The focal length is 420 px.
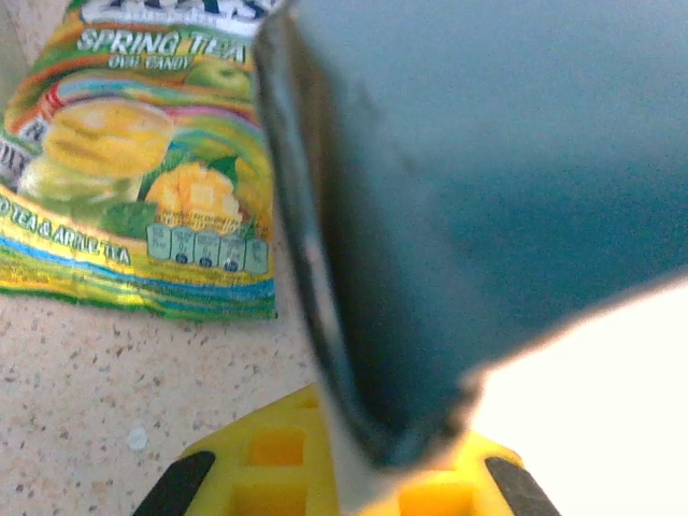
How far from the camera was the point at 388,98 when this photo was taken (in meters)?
0.18

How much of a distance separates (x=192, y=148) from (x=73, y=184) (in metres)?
0.04

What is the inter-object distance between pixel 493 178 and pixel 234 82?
105mm

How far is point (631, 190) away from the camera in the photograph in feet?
0.55

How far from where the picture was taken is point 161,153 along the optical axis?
13.9cm

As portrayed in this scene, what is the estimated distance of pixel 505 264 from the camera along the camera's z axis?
6.03 inches

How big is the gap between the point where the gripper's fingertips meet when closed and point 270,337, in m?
0.07

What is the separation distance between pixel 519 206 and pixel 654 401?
8.8 centimetres

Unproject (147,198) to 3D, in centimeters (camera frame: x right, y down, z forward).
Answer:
(-6.4, -1.9, 13.7)

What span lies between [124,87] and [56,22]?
0.318ft

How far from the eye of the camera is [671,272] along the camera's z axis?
0.16 m

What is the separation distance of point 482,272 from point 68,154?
152 millimetres

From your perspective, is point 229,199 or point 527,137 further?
point 527,137

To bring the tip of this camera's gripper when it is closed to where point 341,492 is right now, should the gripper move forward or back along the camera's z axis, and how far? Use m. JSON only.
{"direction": "back", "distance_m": 0.038}

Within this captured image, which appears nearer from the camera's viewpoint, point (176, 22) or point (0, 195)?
point (0, 195)

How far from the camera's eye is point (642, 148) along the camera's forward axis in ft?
0.57

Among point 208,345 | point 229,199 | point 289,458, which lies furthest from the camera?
point 208,345

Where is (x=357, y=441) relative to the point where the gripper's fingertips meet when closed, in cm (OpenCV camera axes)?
(0.1, -0.5, -2.6)

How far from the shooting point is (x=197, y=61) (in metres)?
0.16

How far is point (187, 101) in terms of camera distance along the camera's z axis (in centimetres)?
14.7

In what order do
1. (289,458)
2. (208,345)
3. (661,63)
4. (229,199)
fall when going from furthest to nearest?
(661,63) → (208,345) → (229,199) → (289,458)

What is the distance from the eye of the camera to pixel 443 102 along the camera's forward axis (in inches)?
7.25

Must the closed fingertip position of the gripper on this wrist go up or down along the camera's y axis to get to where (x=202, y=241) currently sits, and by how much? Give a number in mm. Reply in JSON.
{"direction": "up", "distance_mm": 39}

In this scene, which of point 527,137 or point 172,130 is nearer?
point 172,130

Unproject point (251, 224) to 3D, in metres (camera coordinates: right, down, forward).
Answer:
(-0.031, -0.011, 0.140)

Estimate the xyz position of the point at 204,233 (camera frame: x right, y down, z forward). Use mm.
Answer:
(-45, -8, 135)

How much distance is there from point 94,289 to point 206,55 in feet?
0.32
